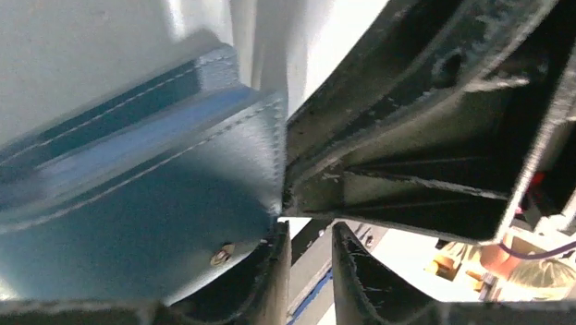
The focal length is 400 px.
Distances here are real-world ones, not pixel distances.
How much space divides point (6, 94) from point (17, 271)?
3.5cm

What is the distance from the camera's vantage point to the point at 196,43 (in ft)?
0.374

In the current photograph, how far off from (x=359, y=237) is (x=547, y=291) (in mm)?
1328

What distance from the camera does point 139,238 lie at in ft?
0.310

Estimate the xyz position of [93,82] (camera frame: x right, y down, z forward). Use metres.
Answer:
(-0.045, -0.018, 0.095)

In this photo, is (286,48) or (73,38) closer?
(73,38)

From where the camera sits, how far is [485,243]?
0.121m

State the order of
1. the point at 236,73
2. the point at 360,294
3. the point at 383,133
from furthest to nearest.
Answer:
the point at 236,73 → the point at 383,133 → the point at 360,294

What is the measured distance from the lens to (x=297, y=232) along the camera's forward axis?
225mm

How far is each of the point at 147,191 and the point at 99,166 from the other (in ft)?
0.036

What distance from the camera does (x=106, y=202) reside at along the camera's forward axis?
8.4 cm

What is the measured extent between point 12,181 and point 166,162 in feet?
0.103

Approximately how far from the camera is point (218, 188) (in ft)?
0.350

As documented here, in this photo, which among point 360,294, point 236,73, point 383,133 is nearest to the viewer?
point 360,294

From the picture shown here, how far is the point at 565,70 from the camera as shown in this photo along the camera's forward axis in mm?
81

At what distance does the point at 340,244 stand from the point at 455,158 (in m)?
0.044

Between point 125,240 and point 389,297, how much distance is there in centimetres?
6.0

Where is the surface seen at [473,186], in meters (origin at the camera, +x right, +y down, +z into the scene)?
(0.055, 0.007, 0.113)

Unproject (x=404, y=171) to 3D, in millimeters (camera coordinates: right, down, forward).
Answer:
(36, 3, 121)

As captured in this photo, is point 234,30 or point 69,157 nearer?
point 69,157

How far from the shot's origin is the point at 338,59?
0.182m

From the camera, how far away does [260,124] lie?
0.355 feet

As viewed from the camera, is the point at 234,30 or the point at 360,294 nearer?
the point at 360,294
